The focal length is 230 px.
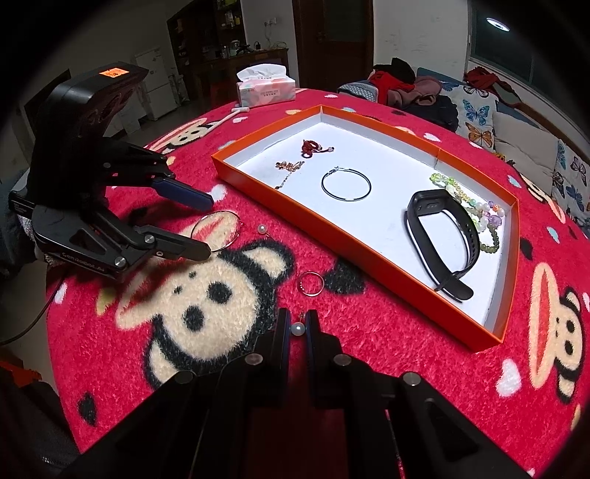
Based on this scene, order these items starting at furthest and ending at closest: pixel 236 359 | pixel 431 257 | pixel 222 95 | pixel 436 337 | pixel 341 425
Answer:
pixel 222 95, pixel 431 257, pixel 436 337, pixel 341 425, pixel 236 359

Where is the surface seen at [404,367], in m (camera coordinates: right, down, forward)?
(0.068, 0.071, 0.119)

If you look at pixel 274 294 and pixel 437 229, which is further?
pixel 437 229

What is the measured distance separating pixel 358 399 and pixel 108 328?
20.1 centimetres

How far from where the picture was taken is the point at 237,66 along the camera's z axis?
1.53 metres

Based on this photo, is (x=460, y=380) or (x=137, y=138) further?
(x=137, y=138)

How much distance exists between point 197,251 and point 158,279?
0.162 feet

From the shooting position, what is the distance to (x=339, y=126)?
0.29 m

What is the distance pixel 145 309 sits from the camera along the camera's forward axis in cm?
15.0

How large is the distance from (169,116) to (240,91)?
156.88 inches

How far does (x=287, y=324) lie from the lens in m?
0.11

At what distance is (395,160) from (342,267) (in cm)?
16.8

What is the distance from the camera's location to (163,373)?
0.12 meters

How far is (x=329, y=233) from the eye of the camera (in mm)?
155

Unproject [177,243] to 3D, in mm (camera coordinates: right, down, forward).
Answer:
(-84, -8, 146)

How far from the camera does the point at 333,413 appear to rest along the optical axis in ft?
0.34

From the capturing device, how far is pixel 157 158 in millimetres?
171
